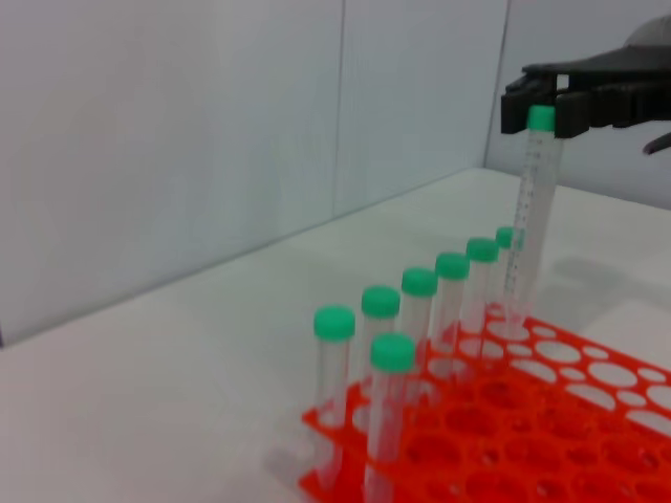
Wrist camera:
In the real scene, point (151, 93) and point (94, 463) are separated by 0.292 metres, point to point.
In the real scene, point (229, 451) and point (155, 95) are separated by 0.295 metres, point to point.
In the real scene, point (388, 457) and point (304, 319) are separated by 0.242 metres, point to point.
